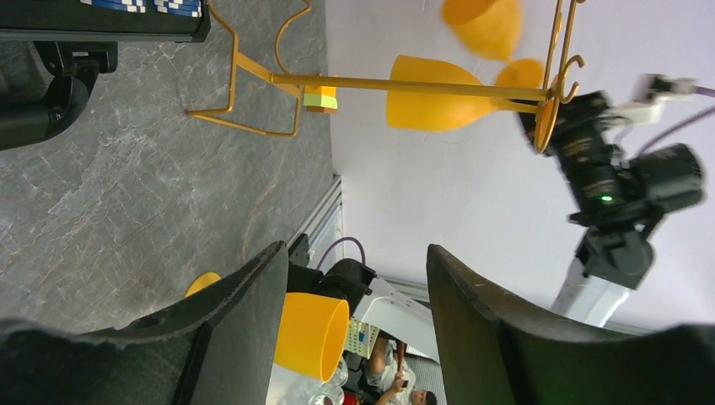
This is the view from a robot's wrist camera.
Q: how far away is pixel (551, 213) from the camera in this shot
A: 743 mm
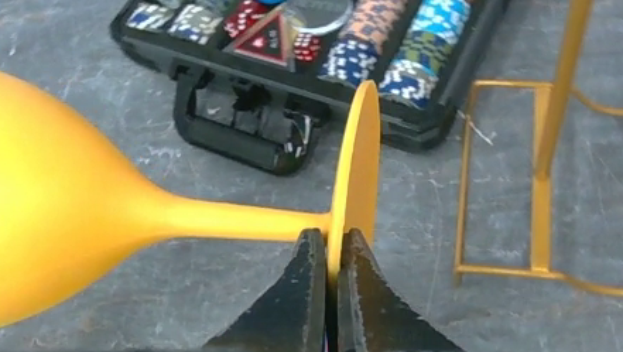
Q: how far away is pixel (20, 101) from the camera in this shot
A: 155 mm
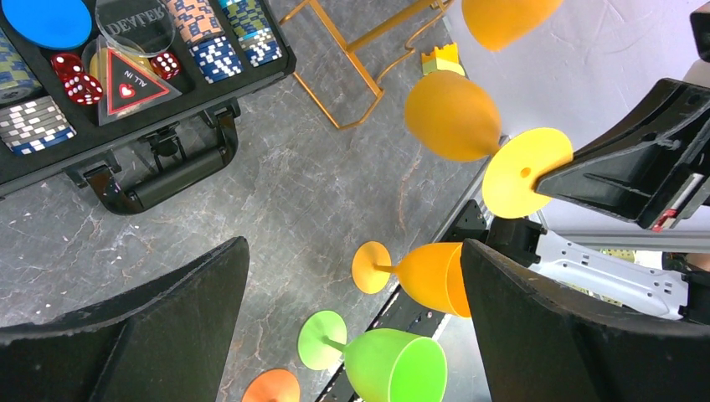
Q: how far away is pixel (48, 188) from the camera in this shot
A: 305 mm
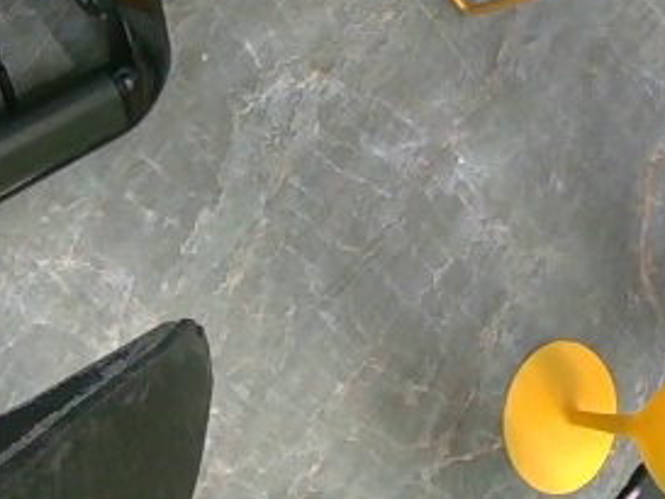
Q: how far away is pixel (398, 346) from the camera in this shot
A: 470 mm
